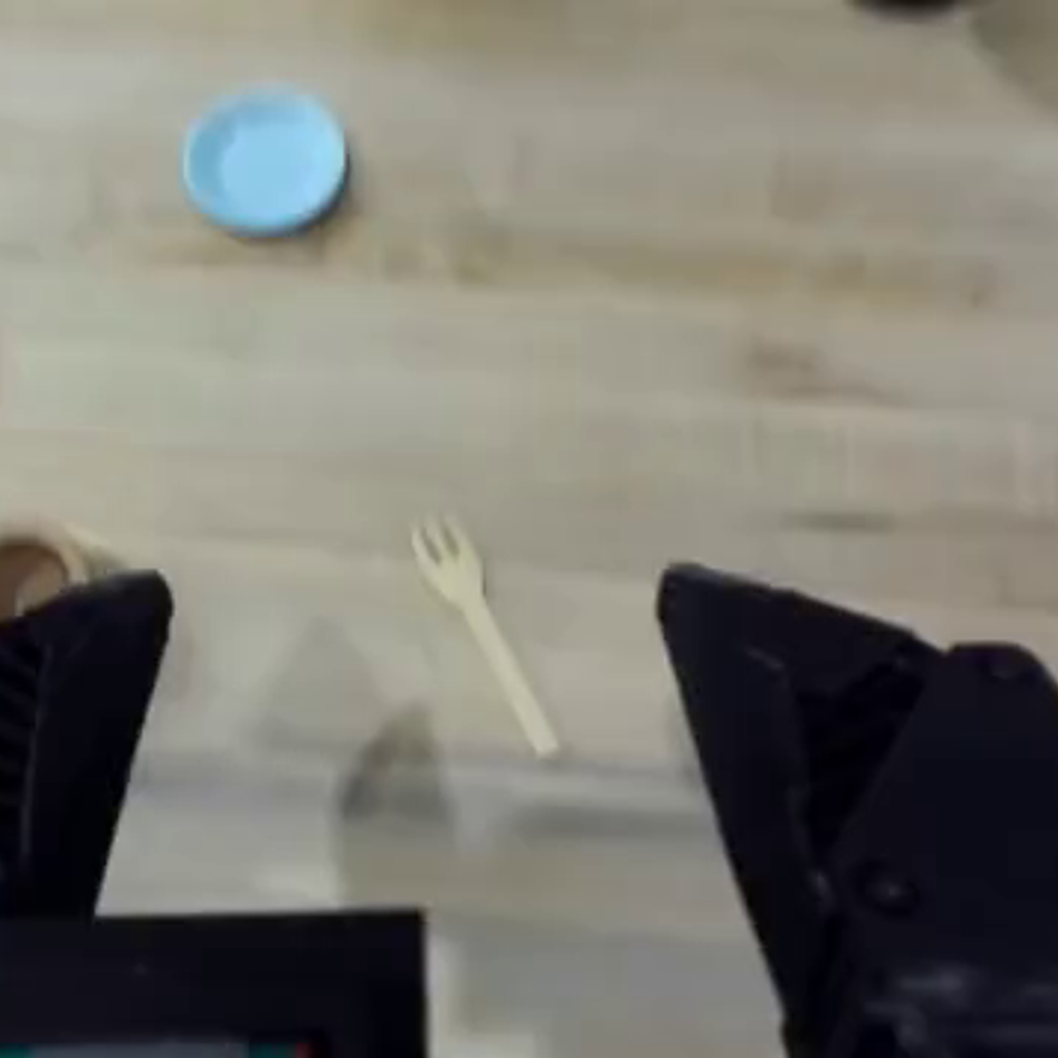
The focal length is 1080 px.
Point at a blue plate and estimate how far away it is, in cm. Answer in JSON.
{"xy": [262, 164], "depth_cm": 52.8}
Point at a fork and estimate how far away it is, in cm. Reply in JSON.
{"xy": [440, 543], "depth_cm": 47.5}
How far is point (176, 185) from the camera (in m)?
0.531
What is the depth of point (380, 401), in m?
0.496
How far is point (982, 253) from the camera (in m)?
0.509
